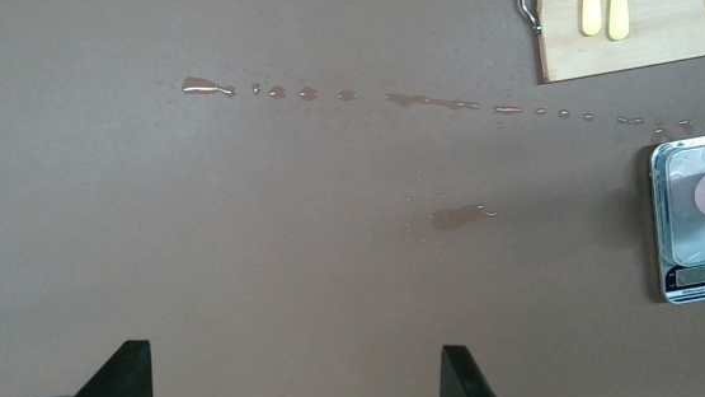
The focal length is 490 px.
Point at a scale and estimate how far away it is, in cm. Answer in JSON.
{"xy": [689, 171], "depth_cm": 57.3}
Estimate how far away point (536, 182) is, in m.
0.608
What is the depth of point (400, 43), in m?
0.583
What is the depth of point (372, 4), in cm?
57.7
